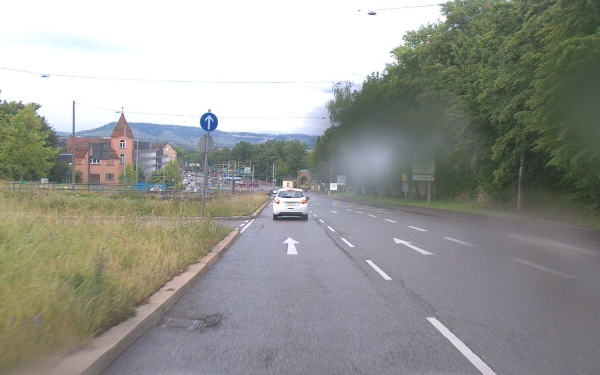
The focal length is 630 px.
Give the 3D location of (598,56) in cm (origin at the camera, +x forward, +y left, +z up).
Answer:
(1645, -799, 335)

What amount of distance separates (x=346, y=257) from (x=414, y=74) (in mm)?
47132

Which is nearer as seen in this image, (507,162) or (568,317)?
(568,317)

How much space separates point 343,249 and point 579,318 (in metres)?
8.79

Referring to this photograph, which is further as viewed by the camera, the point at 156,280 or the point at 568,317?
the point at 156,280

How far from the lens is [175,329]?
6.80m

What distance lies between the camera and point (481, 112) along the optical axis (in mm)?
37148

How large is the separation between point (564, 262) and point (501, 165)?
25776 millimetres

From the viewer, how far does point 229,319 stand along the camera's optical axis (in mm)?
7431

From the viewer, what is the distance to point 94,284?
5.93 meters

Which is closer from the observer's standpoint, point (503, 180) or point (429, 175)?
point (503, 180)

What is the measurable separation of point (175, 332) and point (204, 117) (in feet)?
45.1

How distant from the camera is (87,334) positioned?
18.4 ft

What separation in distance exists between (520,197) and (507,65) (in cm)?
732

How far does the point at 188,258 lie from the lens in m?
11.0

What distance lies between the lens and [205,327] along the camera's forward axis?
6.92 meters

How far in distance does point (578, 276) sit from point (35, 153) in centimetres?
7550

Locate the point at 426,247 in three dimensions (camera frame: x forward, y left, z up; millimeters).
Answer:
(15734, -3192, -1460)

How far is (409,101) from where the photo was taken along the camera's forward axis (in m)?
59.4

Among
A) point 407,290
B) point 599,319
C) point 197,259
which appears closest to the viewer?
point 599,319

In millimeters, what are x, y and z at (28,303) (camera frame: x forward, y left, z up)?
(5766, 2462, -998)

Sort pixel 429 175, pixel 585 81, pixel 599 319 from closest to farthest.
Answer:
1. pixel 599 319
2. pixel 585 81
3. pixel 429 175

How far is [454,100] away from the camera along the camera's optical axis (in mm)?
43129
